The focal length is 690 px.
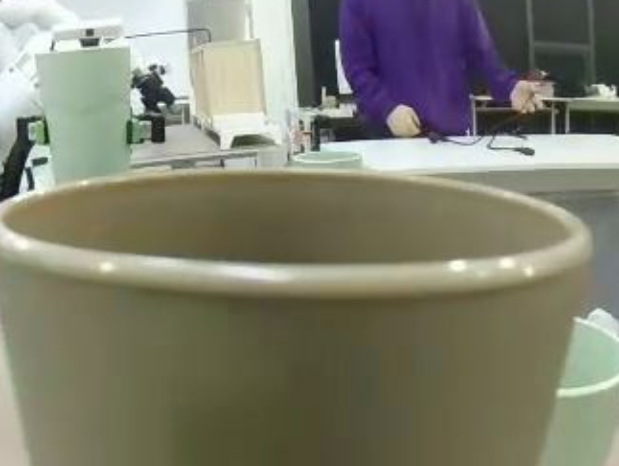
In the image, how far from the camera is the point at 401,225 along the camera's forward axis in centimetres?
11.9

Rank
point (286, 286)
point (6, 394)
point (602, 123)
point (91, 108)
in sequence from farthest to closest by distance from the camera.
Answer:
point (602, 123) > point (6, 394) > point (91, 108) > point (286, 286)

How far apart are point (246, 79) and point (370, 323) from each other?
2.361 metres

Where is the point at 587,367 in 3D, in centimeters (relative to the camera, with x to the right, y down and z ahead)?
(13.8, 6.2, 31.4)

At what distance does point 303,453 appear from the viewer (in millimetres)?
59

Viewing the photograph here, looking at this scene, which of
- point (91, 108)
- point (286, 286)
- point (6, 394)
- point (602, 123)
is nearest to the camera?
point (286, 286)

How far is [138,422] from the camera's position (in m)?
0.060

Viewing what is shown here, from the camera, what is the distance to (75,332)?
0.060 metres

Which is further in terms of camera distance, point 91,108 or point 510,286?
point 91,108

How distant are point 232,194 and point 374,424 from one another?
0.070 m

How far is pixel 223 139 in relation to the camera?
2221 mm

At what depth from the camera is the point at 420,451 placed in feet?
0.202

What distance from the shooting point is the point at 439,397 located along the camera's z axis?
0.198 ft

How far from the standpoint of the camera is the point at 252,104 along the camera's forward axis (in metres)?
2.362

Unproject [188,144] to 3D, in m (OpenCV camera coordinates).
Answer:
(-0.414, -0.312, 2.343)

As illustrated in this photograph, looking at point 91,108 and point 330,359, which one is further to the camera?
point 91,108

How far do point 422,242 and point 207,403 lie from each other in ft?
0.219

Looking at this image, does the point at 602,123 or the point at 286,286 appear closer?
the point at 286,286

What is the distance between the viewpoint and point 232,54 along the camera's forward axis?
2.323m

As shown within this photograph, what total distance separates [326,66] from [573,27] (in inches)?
99.29

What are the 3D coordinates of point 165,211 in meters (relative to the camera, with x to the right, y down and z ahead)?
(-0.025, -0.004, 0.116)

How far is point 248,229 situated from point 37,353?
0.062 metres
